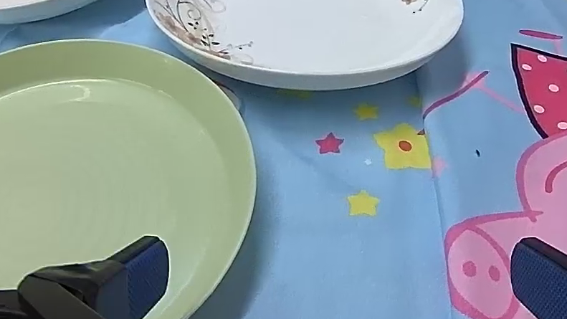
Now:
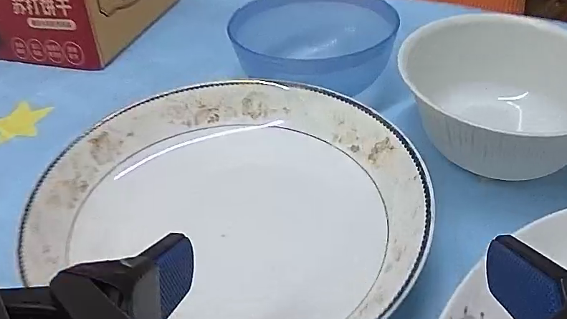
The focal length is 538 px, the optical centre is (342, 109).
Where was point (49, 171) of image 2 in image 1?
out of view
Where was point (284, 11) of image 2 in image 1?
out of view
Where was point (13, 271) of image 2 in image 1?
out of view
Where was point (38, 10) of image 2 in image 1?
out of view
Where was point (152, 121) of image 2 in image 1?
out of view
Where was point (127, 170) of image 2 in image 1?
out of view
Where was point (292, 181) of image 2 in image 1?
out of view
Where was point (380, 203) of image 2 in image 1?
out of view
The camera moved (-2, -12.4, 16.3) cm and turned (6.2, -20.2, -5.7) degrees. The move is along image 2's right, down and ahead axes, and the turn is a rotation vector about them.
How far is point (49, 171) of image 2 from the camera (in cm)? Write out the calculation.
Match in image 1: out of view, so can't triangulate
Depth by eye ≈ 22.1 cm
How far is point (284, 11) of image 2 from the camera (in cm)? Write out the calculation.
Match in image 1: out of view, so can't triangulate
Depth by eye ≈ 34.5 cm
